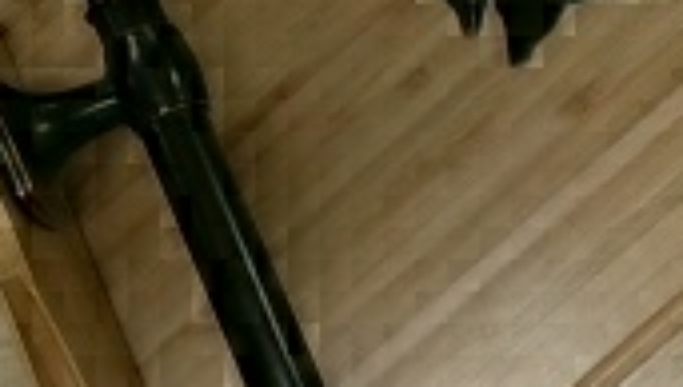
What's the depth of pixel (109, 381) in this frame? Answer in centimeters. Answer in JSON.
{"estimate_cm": 37.4}
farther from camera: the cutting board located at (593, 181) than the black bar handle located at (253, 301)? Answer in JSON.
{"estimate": true}
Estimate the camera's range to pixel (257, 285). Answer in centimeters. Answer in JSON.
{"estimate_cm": 36.0}
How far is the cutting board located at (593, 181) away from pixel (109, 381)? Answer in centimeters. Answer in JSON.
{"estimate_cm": 18.1}
